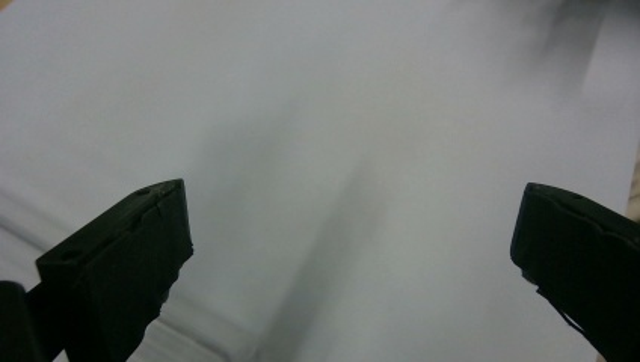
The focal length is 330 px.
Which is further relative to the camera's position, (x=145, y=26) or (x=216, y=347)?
(x=145, y=26)

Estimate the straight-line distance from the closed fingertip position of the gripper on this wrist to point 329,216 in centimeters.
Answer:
10.9

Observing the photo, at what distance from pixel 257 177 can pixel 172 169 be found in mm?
59

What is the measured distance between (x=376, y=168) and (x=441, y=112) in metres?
0.072

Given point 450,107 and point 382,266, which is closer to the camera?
point 382,266

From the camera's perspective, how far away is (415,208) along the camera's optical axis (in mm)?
226

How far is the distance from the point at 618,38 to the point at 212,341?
40.5 centimetres

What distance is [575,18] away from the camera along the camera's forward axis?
29.4 centimetres

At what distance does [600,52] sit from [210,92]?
13.01 inches

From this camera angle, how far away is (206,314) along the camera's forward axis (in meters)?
0.197

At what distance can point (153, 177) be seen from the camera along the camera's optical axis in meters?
0.225

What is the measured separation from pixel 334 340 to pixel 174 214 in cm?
15.2

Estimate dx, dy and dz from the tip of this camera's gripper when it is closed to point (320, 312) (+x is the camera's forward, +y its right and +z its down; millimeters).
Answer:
(87, -9, 73)

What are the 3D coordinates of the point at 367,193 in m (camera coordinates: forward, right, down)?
(0.229, 0.033, 0.009)

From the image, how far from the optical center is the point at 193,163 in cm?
23.0

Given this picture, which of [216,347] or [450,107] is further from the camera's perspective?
[450,107]

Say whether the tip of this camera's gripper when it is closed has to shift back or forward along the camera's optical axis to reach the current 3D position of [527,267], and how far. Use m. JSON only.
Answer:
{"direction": "back", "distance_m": 0.031}

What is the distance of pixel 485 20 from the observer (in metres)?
0.289

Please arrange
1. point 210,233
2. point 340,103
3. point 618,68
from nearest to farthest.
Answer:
point 210,233 → point 340,103 → point 618,68

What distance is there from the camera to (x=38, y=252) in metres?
0.204

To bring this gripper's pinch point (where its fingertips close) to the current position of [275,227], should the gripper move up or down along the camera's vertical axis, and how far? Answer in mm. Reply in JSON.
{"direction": "down", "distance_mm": 23}

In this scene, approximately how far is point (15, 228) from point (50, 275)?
0.215 m

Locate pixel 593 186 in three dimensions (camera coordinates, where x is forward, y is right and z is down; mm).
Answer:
(238, 200, 4)

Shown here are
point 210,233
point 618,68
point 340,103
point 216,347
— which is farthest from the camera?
point 618,68

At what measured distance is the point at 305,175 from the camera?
231mm

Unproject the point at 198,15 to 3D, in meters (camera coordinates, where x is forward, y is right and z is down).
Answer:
(0.276, -0.103, -0.140)

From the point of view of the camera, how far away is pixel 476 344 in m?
0.199
